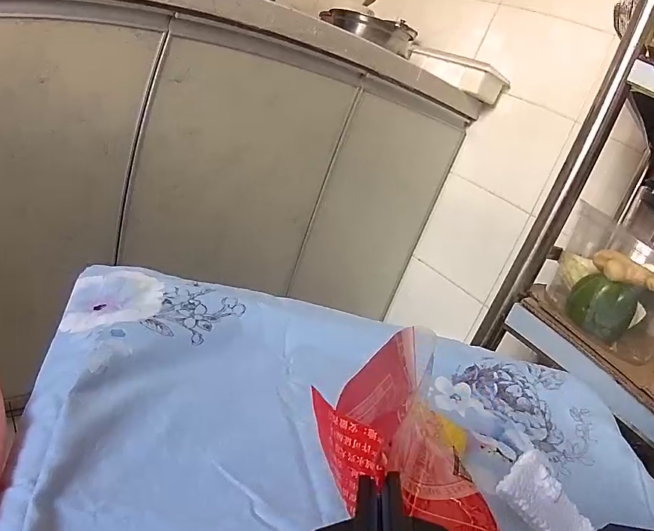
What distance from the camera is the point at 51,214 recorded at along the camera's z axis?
2.007 feet

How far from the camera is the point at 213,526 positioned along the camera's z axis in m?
0.189

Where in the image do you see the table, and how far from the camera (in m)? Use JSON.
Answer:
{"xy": [175, 462], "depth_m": 0.218}

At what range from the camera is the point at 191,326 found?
12.54 inches

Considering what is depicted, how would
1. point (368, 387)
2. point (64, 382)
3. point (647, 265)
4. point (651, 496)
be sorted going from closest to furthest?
point (368, 387), point (64, 382), point (651, 496), point (647, 265)

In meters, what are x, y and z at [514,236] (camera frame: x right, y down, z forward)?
(0.434, -0.081, 1.023)

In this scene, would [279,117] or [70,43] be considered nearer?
[70,43]

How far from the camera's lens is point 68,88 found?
54.5 centimetres

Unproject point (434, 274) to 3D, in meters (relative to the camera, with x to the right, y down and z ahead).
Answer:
(0.280, 0.019, 1.186)

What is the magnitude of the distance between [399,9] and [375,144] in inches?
25.73

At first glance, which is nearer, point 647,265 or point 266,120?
point 647,265

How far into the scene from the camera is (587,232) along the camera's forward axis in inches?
21.40

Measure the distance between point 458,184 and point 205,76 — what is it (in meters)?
0.702

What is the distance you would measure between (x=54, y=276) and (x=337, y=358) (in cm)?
54.5

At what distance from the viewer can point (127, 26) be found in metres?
0.552

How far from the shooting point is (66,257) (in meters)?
0.659

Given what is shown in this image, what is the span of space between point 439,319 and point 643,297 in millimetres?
698

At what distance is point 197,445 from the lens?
23.5cm
